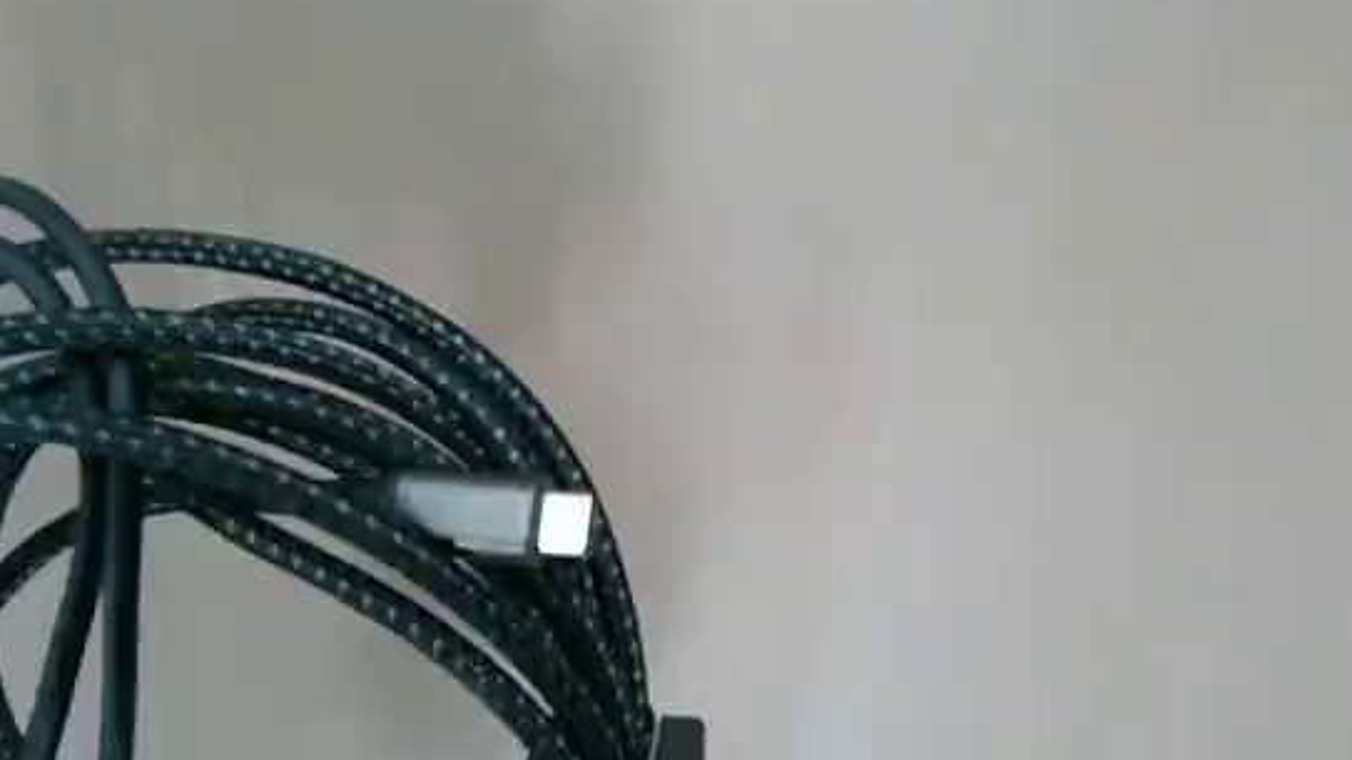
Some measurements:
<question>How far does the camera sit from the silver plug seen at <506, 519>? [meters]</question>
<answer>0.133m</answer>
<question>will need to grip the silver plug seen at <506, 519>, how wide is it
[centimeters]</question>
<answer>1.1cm</answer>
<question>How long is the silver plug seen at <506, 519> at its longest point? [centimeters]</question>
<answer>2.6cm</answer>
